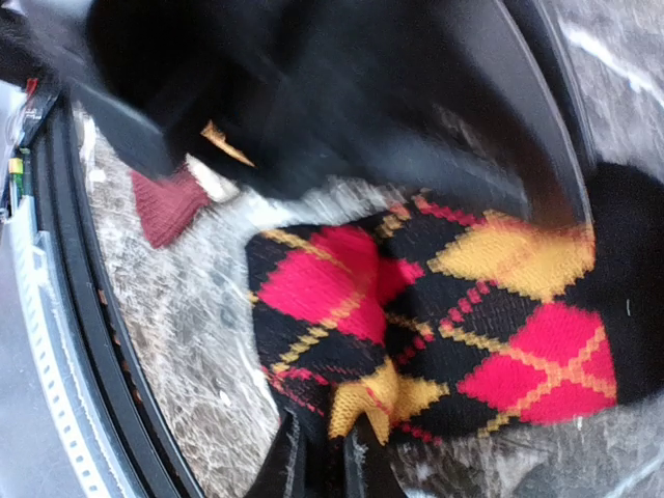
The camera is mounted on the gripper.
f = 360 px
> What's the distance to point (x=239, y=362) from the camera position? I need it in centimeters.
Roughly 12.6 cm.
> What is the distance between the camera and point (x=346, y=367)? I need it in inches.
Its depth is about 3.3 in.
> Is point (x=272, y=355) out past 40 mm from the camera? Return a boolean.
true
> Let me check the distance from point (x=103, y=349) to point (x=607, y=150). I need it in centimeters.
That's roughly 23.6 cm.
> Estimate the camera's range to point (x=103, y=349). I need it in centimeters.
About 16.2 cm.
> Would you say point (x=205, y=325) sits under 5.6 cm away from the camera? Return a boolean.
false
